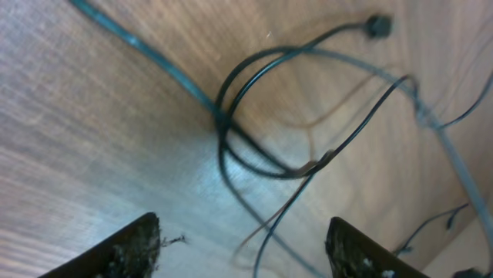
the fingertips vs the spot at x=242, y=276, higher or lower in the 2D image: higher
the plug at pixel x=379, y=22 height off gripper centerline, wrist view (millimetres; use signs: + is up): 69
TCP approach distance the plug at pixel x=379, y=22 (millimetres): 126
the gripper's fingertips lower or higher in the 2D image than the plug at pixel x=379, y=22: lower
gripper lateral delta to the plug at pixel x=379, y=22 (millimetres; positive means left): -95
